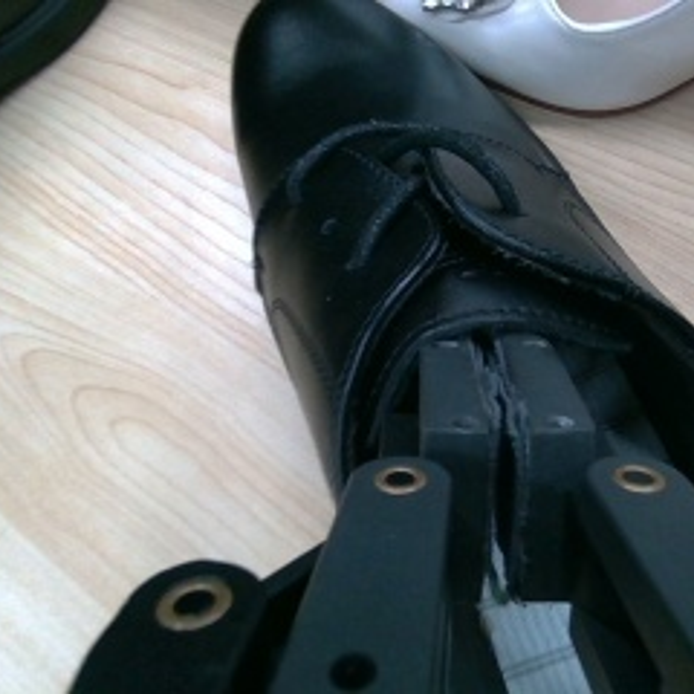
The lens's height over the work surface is 7.6 in.
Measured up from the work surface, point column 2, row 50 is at 0.7 in.
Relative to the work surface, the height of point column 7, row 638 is 0.0 in.
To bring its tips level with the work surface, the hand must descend 3.4 in.
